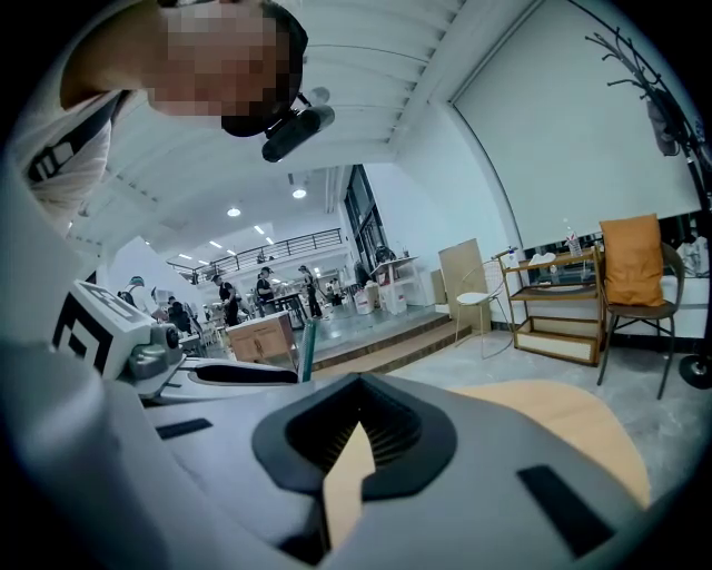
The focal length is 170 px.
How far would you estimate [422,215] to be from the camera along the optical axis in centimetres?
220.7

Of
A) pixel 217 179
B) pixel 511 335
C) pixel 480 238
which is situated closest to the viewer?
pixel 511 335

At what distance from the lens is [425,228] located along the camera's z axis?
2.230 m

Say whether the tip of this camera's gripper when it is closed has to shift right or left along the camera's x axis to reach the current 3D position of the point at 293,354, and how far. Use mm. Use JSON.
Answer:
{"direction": "left", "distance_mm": 695}

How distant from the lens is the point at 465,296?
142.4 centimetres

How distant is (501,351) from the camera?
110.0 cm

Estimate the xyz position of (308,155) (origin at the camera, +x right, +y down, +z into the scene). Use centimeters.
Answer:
(-68.8, -186.0, 189.6)

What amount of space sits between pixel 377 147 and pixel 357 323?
2.777 m

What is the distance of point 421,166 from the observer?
6.101 feet

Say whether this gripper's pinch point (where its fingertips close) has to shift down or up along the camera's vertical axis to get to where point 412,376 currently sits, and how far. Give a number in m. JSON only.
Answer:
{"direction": "down", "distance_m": 0.654}

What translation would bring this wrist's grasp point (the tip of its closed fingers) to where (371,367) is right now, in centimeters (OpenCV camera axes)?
(11.7, 64.2, 131.7)

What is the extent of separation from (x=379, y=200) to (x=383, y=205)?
17.3 centimetres

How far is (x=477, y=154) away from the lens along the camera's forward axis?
1.160 metres

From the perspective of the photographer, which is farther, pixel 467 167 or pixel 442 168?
pixel 442 168

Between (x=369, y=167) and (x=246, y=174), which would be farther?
(x=369, y=167)

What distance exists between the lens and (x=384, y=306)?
119.79 inches

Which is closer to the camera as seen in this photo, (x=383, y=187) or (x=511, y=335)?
(x=511, y=335)

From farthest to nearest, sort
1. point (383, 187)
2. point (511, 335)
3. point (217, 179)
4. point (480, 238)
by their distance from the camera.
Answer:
point (383, 187), point (217, 179), point (480, 238), point (511, 335)

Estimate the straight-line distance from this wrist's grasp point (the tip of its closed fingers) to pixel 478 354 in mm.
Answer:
1583

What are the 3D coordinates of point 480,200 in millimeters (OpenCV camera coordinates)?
(1166, -861, 1297)

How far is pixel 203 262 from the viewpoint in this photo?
384.4cm

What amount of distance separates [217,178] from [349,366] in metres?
2.893

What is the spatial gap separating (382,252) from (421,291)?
957 mm

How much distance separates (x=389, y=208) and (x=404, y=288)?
1.573m

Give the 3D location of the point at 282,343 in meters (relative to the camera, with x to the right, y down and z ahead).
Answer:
(-0.760, 0.526, 1.540)

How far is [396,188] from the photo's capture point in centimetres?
258.4

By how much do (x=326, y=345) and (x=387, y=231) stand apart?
2557 millimetres
